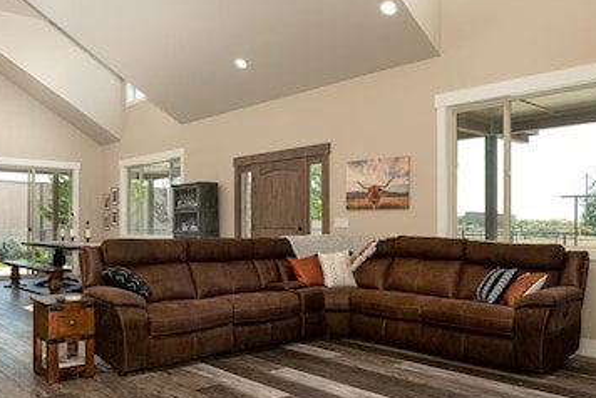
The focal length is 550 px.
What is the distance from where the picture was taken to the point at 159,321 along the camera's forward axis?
13.0 feet

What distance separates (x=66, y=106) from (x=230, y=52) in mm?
4775

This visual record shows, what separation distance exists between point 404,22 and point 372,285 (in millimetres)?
2645

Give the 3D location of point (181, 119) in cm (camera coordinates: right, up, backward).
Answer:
(-199, 134, -911)

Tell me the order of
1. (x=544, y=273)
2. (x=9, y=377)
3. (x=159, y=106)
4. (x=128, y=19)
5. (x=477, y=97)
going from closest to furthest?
(x=9, y=377) → (x=544, y=273) → (x=477, y=97) → (x=128, y=19) → (x=159, y=106)

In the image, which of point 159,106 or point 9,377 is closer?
point 9,377

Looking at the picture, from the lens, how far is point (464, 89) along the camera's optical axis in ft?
18.5

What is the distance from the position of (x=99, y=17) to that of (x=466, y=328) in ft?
19.2

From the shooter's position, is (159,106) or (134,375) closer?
(134,375)

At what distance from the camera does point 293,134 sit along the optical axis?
24.2ft

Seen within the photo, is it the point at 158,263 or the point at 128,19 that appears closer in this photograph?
the point at 158,263

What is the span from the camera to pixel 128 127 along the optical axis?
1065 cm

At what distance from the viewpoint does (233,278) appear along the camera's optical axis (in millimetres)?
5122

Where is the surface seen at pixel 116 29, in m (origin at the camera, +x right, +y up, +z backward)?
(-2.46, 2.28, -7.19)

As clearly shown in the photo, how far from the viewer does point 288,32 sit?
249 inches

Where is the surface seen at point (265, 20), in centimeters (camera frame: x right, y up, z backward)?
(-39, 203, -629)

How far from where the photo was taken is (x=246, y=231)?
26.8ft

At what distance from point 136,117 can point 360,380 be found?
8.00 m

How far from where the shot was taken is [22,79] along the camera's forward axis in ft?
32.0

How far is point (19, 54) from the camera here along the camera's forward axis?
9.21 metres

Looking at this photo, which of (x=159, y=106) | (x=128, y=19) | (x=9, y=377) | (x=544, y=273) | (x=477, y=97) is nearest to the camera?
(x=9, y=377)

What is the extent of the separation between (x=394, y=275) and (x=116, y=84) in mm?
7648

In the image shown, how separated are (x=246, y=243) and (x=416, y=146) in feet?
6.91
